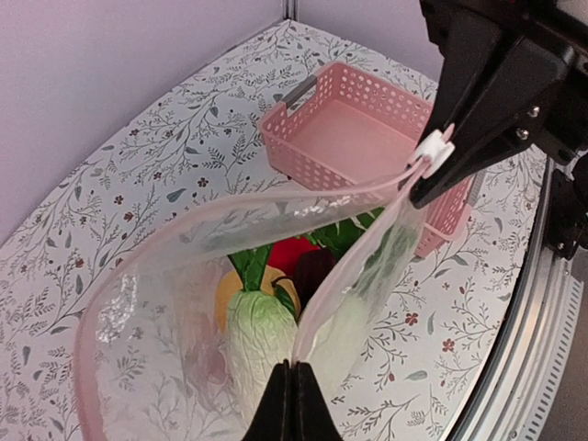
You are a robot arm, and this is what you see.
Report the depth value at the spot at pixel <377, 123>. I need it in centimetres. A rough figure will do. That's 51 cm.
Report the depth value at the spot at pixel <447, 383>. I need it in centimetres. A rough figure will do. That's 32 cm.
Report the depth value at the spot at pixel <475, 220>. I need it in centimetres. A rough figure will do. That's 43 cm.
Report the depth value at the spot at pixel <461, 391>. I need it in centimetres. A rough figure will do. That's 31 cm.
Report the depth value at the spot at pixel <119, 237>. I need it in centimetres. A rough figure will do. That's 41 cm.
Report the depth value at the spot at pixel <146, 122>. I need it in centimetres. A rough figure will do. That's 52 cm.
